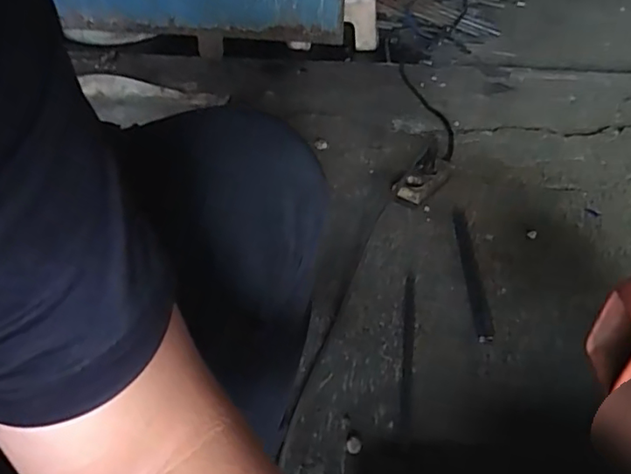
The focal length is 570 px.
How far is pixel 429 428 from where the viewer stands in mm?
724

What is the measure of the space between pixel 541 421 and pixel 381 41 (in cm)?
140.7

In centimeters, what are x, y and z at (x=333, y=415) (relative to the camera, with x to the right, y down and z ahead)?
(2.4, 23.6, 75.0)

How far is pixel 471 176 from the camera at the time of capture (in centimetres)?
116.9

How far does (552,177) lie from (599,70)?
22.40 inches

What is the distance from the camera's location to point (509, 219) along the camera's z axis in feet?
3.452

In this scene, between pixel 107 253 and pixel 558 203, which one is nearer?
pixel 107 253

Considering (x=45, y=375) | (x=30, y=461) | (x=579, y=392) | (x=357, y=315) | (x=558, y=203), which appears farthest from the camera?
(x=558, y=203)

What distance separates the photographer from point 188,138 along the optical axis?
0.392 metres

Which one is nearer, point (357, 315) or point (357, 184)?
point (357, 315)

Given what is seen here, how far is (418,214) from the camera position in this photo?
105.2cm

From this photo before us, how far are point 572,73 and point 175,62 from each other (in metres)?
1.104

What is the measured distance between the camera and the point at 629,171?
3.741ft

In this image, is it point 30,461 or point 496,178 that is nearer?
point 30,461

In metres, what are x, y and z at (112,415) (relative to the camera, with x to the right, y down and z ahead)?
(-0.081, 0.071, 0.226)

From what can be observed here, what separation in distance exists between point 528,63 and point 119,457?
61.87 inches

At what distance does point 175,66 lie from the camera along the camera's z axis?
166.8cm

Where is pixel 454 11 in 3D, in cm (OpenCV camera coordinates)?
(43.5, -70.3, 177.3)

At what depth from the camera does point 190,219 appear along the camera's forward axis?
0.386 m

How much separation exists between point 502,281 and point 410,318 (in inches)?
6.99

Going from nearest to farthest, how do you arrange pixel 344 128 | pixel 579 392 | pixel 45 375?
pixel 45 375 < pixel 579 392 < pixel 344 128

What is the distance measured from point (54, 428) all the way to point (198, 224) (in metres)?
0.189

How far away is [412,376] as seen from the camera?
79.4 centimetres
